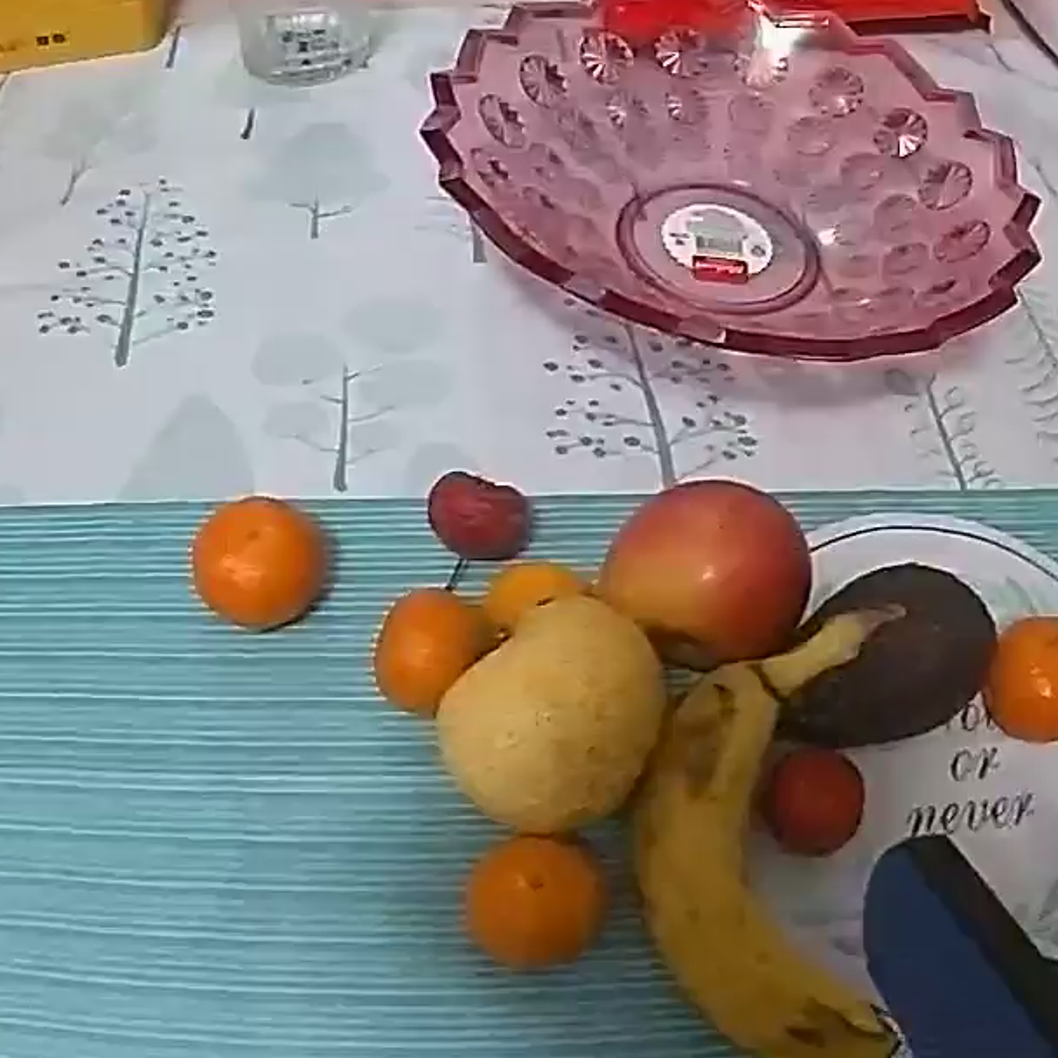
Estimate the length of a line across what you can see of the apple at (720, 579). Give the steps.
True span ≈ 6.5 cm
Endpoints: (641, 505), (788, 644)
Apparent span = √((788 − 641)² + (644 − 505)²) = 202 px
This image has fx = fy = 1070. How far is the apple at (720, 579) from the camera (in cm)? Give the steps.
Distance from the camera = focal length × true span / apparent span = 1070 × 6.5 / 202 = 34.4 cm
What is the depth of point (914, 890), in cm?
9.5
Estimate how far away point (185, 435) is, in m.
0.43
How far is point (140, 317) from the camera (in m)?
0.47
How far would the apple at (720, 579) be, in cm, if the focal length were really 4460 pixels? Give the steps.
Distance from the camera = focal length × true span / apparent span = 4460 × 6.5 / 202 = 143.5 cm
